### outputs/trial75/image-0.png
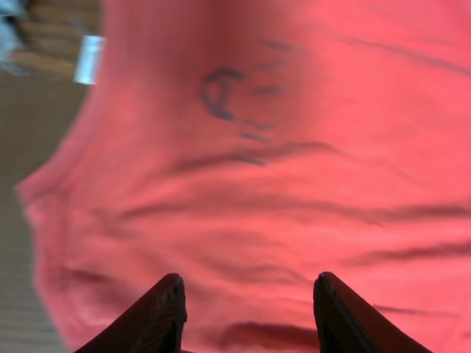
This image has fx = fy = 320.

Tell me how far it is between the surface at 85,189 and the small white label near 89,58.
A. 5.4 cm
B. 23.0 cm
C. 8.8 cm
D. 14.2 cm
C.
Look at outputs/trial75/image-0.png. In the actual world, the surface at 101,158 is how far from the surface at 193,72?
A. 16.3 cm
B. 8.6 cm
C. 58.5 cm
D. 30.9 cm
B.
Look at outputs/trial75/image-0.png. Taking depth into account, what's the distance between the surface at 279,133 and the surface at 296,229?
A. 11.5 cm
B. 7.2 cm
B.
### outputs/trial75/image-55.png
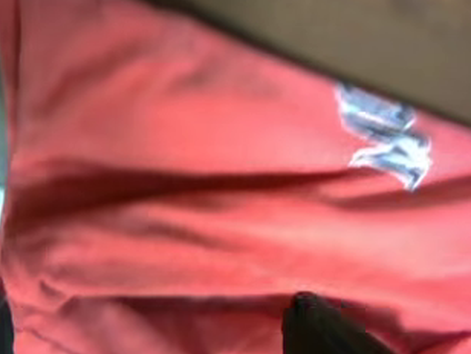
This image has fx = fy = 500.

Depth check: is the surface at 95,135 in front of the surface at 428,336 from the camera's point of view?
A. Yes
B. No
A.
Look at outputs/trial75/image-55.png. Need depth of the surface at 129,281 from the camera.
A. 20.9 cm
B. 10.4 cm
A.
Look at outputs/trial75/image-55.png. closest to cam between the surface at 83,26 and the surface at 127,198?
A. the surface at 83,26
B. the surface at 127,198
A.
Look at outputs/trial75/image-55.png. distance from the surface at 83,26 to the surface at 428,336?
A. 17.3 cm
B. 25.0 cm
B.
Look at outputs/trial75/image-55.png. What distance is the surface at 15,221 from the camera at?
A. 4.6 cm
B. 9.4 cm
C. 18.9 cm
C.
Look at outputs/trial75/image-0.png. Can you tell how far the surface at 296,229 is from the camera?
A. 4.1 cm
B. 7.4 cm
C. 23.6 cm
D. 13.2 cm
C.
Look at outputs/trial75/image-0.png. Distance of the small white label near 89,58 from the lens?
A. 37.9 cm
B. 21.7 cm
B.
